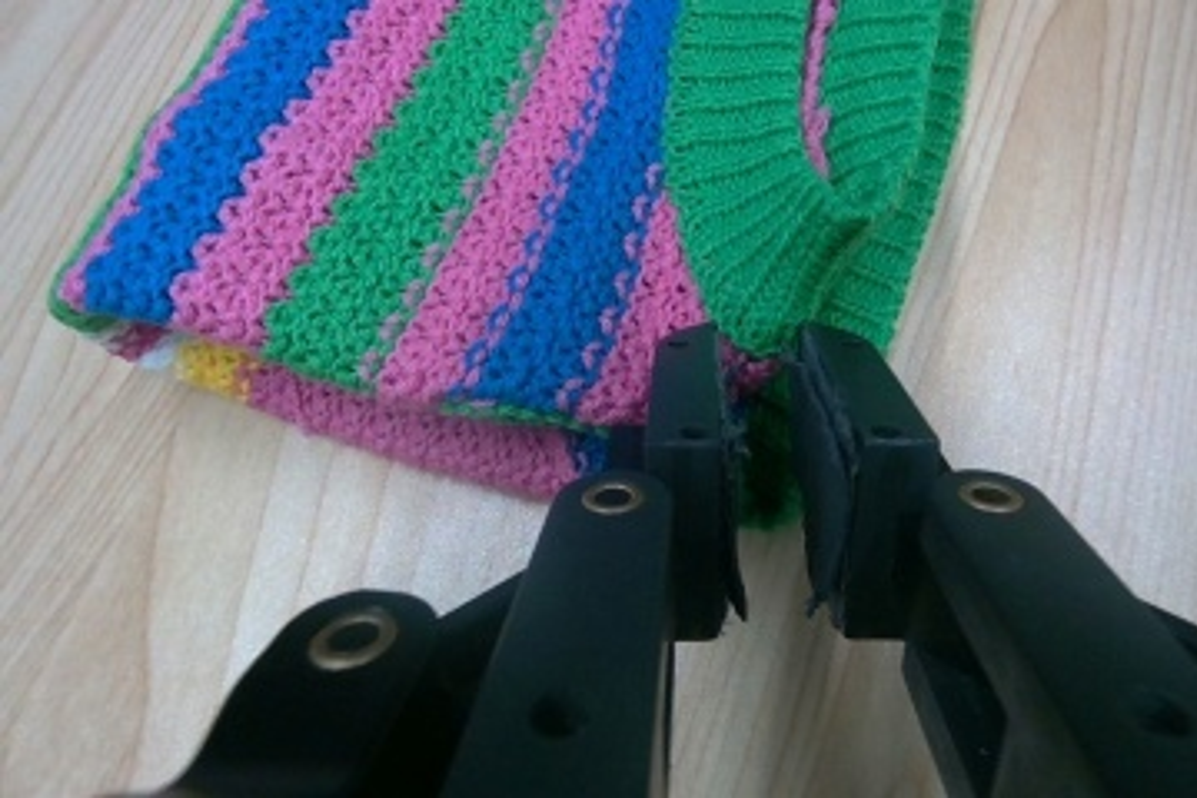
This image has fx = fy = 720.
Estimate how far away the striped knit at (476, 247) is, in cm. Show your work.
Real span ~ 13.6 cm
Edge pixels: (78, 247), (916, 247)
Span in the image = 916 - 78 = 838 px
Distance = focal length * real span / span in the image = 720 * 13.6 / 838 = 11.7 cm
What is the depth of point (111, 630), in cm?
11.8
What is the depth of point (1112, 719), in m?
0.048
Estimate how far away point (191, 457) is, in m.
0.127
